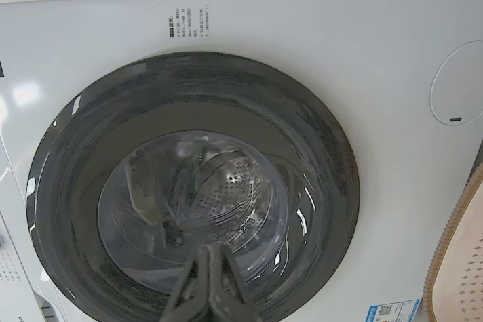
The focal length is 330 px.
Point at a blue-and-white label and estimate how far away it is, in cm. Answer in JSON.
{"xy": [395, 313], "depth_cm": 66.0}
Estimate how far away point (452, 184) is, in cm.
51.7
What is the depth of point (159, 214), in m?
0.55
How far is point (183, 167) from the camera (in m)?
0.51
